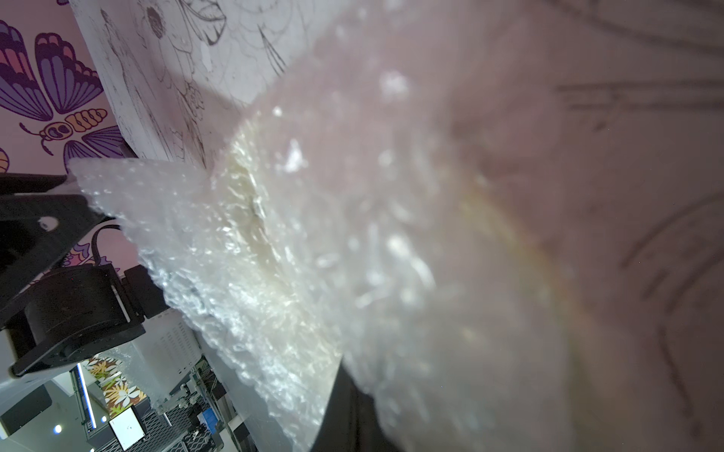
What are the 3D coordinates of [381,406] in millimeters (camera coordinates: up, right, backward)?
(-44, 6, -65)

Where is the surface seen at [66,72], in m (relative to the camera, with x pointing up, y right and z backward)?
(0.219, -0.453, -0.396)

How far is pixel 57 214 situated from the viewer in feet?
0.44

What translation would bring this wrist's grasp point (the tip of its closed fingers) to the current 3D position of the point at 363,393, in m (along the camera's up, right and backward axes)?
(0.006, 0.001, 0.024)

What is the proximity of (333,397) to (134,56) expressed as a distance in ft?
0.92

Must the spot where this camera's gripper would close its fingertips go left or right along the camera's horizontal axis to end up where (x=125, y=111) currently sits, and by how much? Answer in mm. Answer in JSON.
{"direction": "left", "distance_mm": 296}

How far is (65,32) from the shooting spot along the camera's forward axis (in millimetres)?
378

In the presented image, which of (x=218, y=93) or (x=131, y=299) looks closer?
(x=218, y=93)

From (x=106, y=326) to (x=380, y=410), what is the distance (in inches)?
13.60

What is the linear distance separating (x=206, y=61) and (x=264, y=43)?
56 millimetres

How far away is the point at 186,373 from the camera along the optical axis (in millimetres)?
693

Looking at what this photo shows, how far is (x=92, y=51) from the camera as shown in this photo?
1.089ft

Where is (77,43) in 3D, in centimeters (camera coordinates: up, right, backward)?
(25.7, -43.0, -39.1)

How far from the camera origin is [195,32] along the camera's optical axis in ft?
0.40

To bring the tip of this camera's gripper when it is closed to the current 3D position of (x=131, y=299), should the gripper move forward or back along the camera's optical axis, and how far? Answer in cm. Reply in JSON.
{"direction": "forward", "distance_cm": 20.1}

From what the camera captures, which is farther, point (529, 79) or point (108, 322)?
point (108, 322)

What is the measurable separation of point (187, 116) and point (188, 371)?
77.3 centimetres

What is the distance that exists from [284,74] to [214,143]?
9.0 centimetres

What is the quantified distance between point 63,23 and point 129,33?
34.0 centimetres

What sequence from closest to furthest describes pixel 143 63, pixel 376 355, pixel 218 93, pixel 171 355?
1. pixel 376 355
2. pixel 218 93
3. pixel 143 63
4. pixel 171 355

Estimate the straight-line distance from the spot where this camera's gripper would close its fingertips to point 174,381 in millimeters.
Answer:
799

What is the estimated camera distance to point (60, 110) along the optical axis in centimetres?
41.0

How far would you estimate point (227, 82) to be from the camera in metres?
0.12

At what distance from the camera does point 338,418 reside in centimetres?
6.5

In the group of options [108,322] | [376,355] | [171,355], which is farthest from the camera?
[171,355]

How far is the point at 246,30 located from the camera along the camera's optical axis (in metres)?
0.10

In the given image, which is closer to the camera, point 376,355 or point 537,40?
point 537,40
